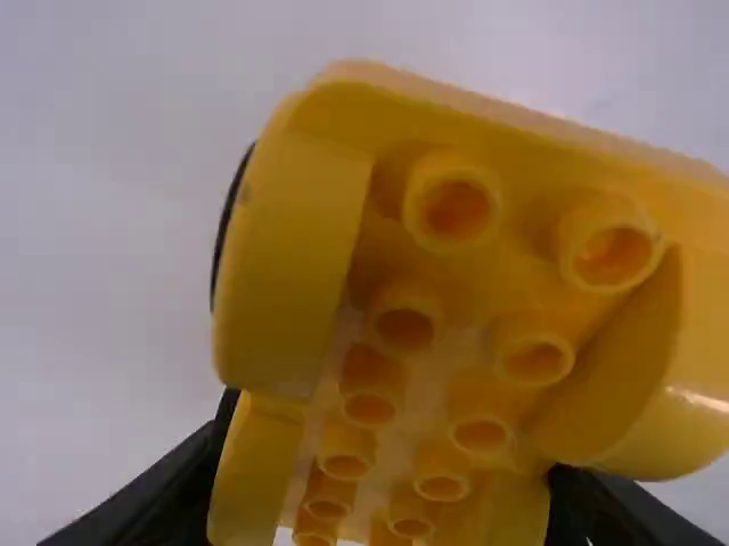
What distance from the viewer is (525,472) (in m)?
0.070

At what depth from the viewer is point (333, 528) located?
8.9 centimetres

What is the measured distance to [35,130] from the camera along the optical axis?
0.664 feet

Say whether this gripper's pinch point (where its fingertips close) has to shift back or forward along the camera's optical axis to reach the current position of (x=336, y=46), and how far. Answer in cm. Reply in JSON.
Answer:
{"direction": "forward", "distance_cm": 8.1}

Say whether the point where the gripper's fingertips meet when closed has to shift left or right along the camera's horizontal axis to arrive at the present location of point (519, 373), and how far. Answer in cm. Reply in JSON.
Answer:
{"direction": "right", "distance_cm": 1.9}

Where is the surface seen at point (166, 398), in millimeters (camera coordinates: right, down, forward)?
(-118, 69, 252)

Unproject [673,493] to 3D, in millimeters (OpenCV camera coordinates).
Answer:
(162, 117, 238)

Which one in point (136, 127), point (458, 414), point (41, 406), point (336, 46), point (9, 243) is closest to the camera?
point (458, 414)

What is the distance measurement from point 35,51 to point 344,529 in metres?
0.227

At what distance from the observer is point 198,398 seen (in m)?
0.249

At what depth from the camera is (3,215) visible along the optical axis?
221 millimetres

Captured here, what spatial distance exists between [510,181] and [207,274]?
19.7 centimetres

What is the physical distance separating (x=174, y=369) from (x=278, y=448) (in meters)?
0.204

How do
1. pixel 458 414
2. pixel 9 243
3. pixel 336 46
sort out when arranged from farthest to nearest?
pixel 9 243, pixel 336 46, pixel 458 414

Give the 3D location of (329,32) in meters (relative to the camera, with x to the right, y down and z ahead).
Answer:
(-0.018, -0.097, 0.174)

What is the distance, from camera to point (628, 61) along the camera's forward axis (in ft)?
0.547

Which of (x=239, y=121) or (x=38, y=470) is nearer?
(x=239, y=121)

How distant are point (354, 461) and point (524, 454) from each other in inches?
1.08

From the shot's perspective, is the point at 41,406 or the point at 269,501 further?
the point at 41,406

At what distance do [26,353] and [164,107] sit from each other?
170mm

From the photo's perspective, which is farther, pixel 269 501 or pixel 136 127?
pixel 136 127

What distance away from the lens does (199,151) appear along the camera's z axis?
0.198 meters

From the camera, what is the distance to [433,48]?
0.172 meters

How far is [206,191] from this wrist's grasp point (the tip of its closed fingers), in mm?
153

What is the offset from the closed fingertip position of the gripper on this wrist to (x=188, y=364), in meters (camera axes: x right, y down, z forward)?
(-0.102, 0.013, 0.147)

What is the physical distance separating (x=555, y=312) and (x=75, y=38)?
223 mm

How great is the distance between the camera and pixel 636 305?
53mm
